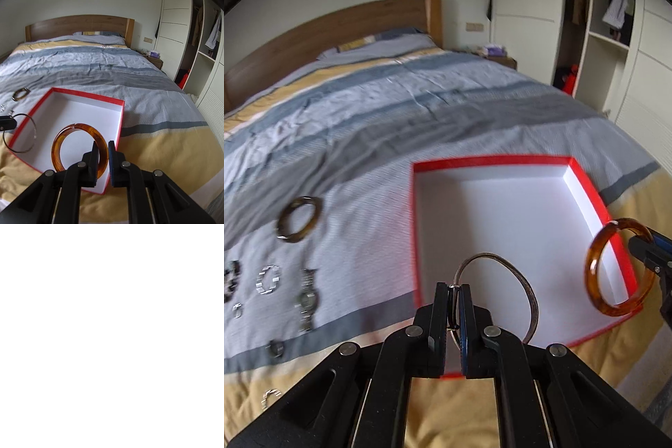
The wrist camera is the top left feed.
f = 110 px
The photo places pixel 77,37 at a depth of 44.2 inches.
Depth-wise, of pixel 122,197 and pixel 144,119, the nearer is pixel 122,197.
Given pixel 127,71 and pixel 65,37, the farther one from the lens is pixel 65,37.
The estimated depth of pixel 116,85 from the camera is 14.9 inches.
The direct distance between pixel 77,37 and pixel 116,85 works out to 50.5 inches.
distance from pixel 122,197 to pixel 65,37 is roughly 63.9 inches
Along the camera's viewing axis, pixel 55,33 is 46.0 inches out.
